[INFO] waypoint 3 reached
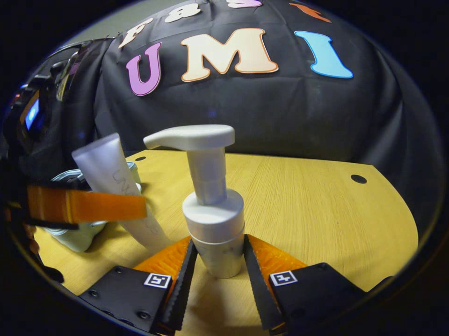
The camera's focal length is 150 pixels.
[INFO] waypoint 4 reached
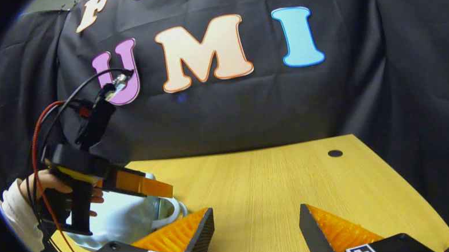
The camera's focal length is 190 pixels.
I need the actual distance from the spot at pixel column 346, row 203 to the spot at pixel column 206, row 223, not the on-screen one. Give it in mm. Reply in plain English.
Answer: Somewhere around 397 mm.
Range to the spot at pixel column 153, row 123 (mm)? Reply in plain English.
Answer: Roughly 802 mm.
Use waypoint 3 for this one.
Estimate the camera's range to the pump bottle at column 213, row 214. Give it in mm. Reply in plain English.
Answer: I'd say 91 mm.
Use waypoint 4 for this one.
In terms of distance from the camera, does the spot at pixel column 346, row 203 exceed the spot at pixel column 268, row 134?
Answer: nope
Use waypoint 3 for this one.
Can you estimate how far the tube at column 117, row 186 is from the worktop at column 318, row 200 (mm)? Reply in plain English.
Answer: Approximately 343 mm.
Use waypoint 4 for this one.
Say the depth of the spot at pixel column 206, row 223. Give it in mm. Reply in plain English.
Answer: I'd say 121 mm.
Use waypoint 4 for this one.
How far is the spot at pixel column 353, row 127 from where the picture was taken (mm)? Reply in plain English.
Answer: Looks like 675 mm.
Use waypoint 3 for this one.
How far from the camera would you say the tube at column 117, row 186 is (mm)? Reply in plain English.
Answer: That's 123 mm.
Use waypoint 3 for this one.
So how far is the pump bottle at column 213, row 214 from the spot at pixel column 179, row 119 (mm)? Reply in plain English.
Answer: roughly 609 mm
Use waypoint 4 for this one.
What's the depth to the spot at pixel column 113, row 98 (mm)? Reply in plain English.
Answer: Depth: 761 mm.
